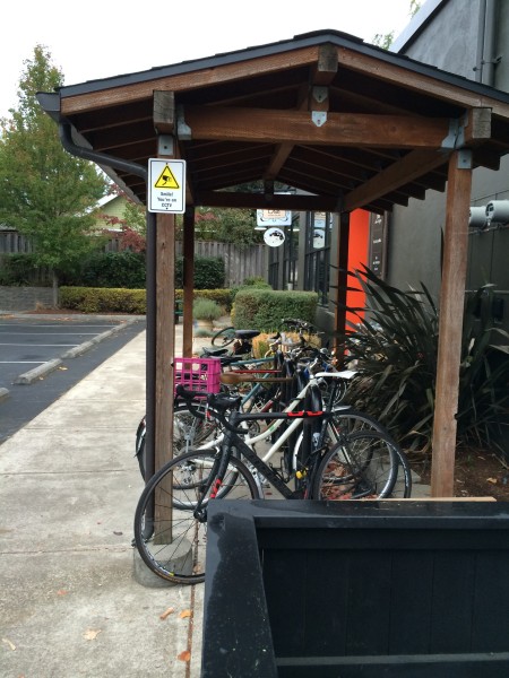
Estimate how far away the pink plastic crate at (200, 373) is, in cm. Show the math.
Opposite edges: (173, 376), (221, 376)
Physical span ≈ 35.7 cm
Span in pixels = 221 - 173 = 48 px
Focal length ≈ 610 px
Depth = focal length · physical span / span in pixels = 610 · 35.7 / 48 = 453.7 cm
